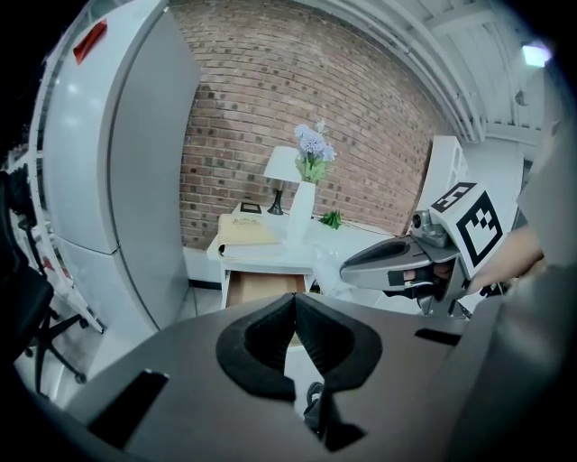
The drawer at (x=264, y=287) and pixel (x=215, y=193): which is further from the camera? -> pixel (x=215, y=193)
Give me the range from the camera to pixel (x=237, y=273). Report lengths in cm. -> around 54.5 cm
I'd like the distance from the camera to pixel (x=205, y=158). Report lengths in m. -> around 0.695 m
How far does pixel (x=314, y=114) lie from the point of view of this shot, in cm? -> around 72.6 cm
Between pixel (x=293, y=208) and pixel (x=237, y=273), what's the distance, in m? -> around 0.364 m
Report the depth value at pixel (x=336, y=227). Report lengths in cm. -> around 78.4 cm
